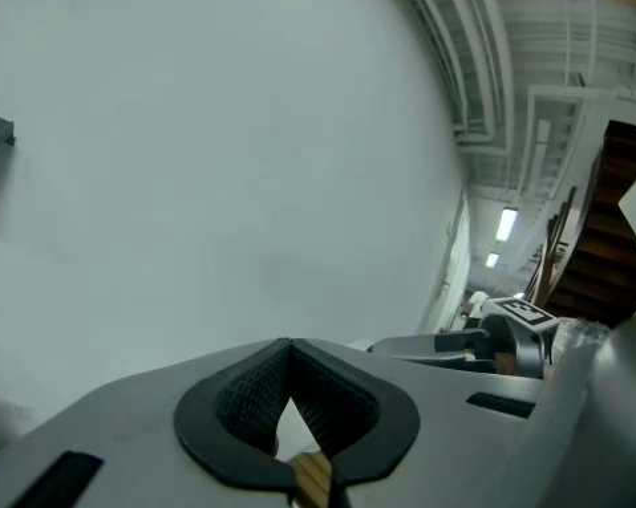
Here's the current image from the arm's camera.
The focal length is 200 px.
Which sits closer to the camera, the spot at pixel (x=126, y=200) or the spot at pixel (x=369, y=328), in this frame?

The spot at pixel (x=126, y=200).

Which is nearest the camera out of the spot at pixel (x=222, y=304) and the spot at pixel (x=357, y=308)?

The spot at pixel (x=222, y=304).

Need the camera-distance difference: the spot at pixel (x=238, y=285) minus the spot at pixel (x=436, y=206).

-98.7 centimeters.

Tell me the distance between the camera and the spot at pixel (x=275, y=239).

49.0 centimeters.

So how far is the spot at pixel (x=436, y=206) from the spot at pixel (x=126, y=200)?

173.1 centimeters.

